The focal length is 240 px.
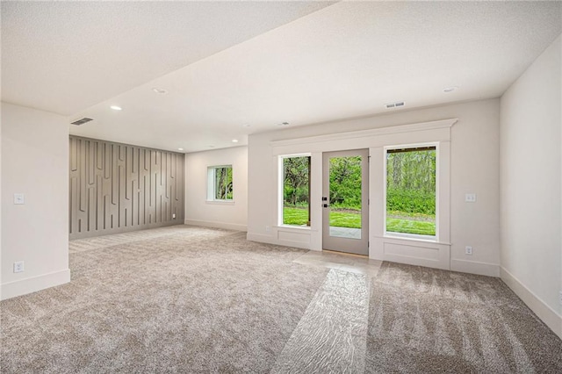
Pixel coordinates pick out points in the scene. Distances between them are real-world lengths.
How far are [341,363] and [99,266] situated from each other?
13.4ft

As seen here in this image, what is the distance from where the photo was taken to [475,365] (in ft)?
5.76

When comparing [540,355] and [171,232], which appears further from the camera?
[171,232]

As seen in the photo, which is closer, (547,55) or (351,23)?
(351,23)

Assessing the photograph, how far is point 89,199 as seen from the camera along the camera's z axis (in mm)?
6535

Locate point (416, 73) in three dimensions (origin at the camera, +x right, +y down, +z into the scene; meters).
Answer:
(1.54, -1.29, 2.78)

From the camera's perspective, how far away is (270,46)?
7.38ft

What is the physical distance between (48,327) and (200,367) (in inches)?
64.0

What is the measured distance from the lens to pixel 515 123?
120 inches

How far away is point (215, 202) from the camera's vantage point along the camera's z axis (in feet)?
27.0

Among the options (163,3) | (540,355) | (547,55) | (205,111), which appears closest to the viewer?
(163,3)

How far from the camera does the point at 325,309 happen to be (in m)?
2.60

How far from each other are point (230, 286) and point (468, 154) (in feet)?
13.1

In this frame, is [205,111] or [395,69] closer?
[395,69]

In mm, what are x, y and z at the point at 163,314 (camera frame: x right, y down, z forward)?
(-1178, 1283, 2457)

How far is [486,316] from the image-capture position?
2438mm

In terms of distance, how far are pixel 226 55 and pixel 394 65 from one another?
1742 mm

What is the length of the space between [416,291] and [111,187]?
306 inches

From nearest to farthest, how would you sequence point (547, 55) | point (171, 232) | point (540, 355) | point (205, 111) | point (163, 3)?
point (163, 3) < point (540, 355) < point (547, 55) < point (205, 111) < point (171, 232)

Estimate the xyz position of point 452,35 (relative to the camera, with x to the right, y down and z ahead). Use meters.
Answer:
(1.45, -1.28, 2.07)

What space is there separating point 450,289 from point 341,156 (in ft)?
9.10

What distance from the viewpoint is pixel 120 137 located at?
6340 mm

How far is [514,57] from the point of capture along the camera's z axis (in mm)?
2459
